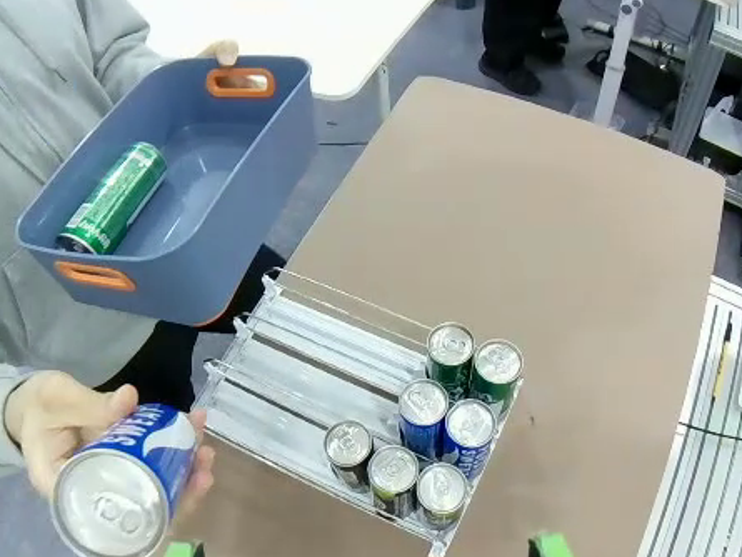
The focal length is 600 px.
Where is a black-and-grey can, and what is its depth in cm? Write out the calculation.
Position in the image: (350, 446)
Endpoints: (327, 455), (371, 455)
Size in the image = 371 - 327 = 44 px
Actual size: about 4.5 cm
Distance from the camera = focal length * actual size / size in the image = 600 * 4.5 / 44 = 61.4 cm
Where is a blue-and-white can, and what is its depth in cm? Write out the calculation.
Position in the image: (469, 424)
Endpoints: (443, 431), (490, 444)
Size in the image = sqrt((490 - 443)^2 + (444 - 431)^2) = 49 px
Actual size: about 4.9 cm
Distance from the camera = focal length * actual size / size in the image = 600 * 4.9 / 49 = 60.0 cm
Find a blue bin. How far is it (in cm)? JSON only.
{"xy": [227, 220], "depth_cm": 49.5}
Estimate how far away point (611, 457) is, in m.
0.708
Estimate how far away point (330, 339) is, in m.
0.806
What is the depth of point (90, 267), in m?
0.481
